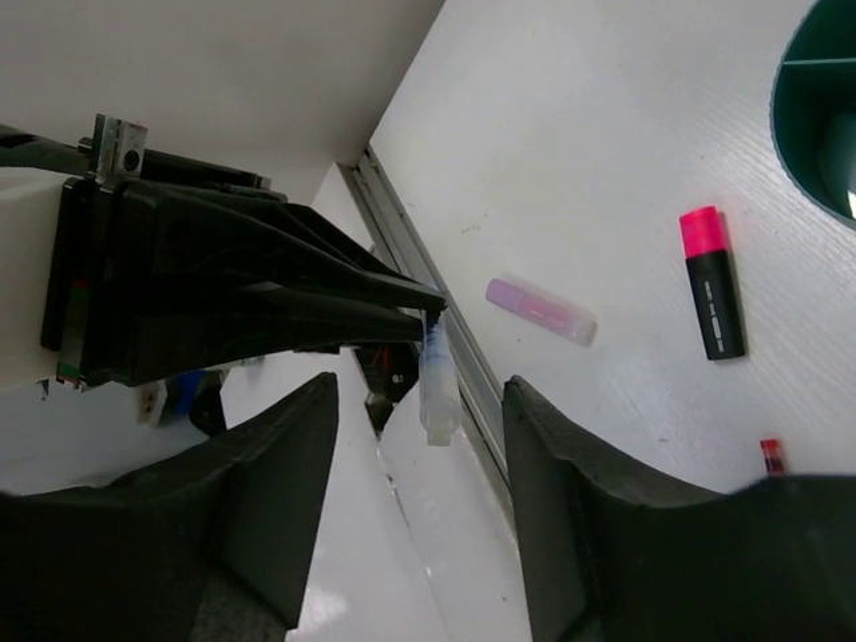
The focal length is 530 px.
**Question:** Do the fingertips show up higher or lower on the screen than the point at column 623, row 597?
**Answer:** The fingertips are higher in the photo.

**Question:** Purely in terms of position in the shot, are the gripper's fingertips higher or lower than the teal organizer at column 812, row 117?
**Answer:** In the shot, the gripper's fingertips appear lower than the teal organizer at column 812, row 117.

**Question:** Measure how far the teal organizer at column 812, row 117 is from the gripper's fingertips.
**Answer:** My estimate: 11.4 inches.

